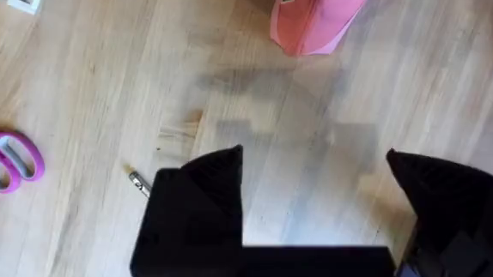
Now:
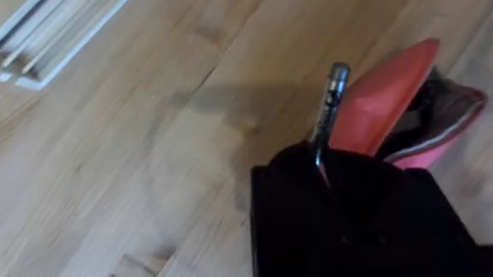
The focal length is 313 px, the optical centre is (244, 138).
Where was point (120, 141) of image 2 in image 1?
[119, 33]
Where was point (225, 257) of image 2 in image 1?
[247, 102]
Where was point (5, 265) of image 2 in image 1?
[69, 170]
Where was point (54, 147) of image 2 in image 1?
[67, 58]
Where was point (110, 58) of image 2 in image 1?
out of view
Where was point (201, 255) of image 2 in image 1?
[226, 107]
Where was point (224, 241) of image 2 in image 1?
[242, 88]
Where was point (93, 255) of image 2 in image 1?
[135, 139]
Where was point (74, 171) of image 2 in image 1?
[91, 73]
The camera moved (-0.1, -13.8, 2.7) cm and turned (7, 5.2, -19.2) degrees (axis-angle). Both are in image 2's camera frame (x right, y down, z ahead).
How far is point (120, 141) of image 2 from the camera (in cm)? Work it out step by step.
Match in image 1: (119, 33)
Lens distortion: small
Corrected for the turn = (119, 33) rotated by (-7, -5.2, 19.2) degrees = (127, 31)
Parallax in y = 31 - 141 = -110 px
Pixels from centre = 31 - 138 = -107 px
Depth = (focal length * move down - pixels from centre * move ahead) / parallax = (313 * (-13.8) - (-107) * 2.7) / (-110) = (-4319.4 - (-288.9)) / (-110) = -4030.5 / (-110) = 36.6 cm
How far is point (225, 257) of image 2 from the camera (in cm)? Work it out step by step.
Match in image 1: (247, 102)
Lens distortion: small
Corrected for the turn = (247, 102) rotated by (-7, -5.2, 19.2) degrees = (224, 138)
Parallax in y = 138 - 257 = -119 px
Pixels from centre = 138 - 138 = 0 px
Depth = (focal length * move down - pixels from centre * move ahead) / parallax = (313 * (-13.8) - 0 * 2.7) / (-119) = (-4319.4 - 0) / (-119) = -4319.4 / (-119) = 36.3 cm
